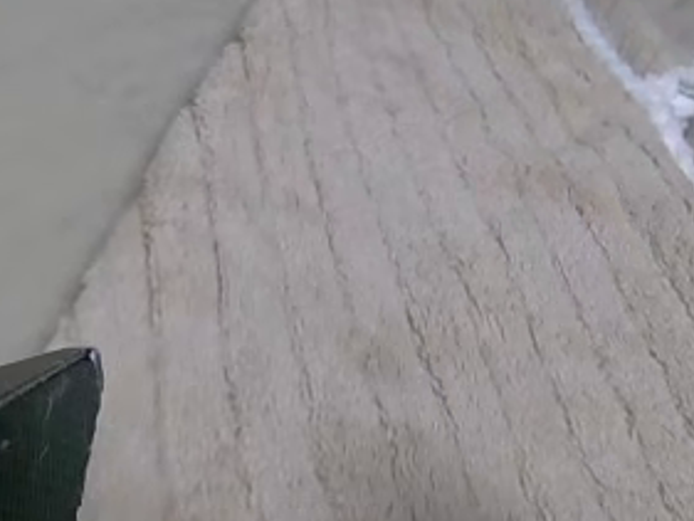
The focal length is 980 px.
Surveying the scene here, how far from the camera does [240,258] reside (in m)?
0.191

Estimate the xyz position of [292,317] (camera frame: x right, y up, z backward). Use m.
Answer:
(-0.010, -0.011, -0.181)

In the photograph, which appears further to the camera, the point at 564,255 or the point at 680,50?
the point at 680,50

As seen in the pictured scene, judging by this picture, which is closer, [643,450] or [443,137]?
[643,450]

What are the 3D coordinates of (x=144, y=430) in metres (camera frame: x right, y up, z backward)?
(-0.032, -0.027, -0.152)

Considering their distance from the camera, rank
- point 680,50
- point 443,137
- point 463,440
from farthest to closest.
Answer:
point 680,50, point 443,137, point 463,440

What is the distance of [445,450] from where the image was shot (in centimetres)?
16.6

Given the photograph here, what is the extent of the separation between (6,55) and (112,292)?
0.092 metres

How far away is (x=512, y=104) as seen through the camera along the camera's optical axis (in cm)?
26.1

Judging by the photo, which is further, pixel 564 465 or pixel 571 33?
pixel 571 33

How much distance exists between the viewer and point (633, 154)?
24.9 cm

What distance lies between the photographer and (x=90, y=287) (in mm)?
175

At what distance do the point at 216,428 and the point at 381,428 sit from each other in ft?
0.094

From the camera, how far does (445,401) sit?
0.575ft

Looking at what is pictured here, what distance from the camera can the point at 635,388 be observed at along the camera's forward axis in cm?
18.9

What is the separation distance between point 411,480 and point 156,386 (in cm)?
4.5

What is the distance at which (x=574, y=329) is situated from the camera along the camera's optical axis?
19.8 cm

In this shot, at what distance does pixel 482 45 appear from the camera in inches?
11.15

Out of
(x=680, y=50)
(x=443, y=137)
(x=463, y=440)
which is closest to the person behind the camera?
(x=463, y=440)

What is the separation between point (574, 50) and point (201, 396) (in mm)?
178

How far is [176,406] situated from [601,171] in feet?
0.432

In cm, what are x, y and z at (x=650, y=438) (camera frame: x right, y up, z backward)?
(5.6, -3.3, -18.0)

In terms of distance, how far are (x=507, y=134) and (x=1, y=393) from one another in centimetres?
18.8
